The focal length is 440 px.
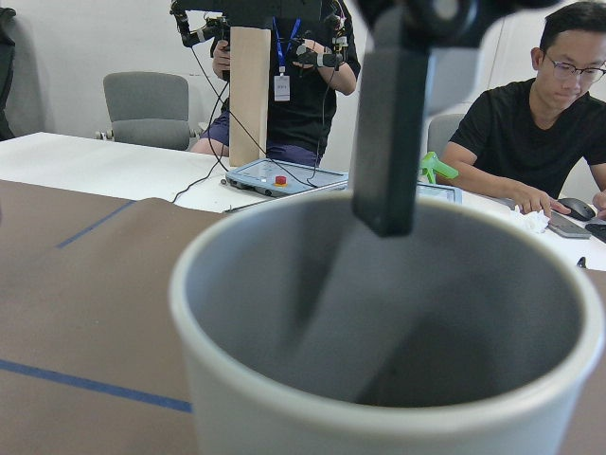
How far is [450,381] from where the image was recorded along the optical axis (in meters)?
0.124

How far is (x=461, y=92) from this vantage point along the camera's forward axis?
7.83 inches

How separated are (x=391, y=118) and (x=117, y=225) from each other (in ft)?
2.003

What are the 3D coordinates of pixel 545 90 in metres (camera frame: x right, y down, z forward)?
(0.686, -0.385, 1.241)

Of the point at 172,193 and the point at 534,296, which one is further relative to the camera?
the point at 172,193

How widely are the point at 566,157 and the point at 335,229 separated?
4.899 feet

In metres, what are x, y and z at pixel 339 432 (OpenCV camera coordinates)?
(0.005, 0.029, 0.062)

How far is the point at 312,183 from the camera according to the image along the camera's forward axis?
1.141 m

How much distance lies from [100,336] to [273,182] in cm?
73.5

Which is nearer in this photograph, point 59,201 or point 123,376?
point 123,376

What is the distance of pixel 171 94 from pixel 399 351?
247.3cm

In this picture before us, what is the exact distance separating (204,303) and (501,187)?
1235 mm

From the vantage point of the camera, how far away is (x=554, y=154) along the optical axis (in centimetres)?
136.1

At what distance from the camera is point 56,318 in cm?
45.3

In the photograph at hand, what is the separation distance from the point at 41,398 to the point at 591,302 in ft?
1.319

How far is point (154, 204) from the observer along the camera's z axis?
0.738m

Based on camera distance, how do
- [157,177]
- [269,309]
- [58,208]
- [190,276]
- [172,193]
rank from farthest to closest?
[157,177]
[172,193]
[58,208]
[269,309]
[190,276]

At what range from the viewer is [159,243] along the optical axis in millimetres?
625

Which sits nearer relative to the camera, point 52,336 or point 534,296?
point 534,296

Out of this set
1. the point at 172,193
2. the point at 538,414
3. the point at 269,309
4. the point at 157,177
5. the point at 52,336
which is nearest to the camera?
the point at 538,414

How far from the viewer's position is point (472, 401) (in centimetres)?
11.9

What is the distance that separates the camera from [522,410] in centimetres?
6.7

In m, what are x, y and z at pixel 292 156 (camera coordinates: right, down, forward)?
(-0.043, -0.242, 1.537)
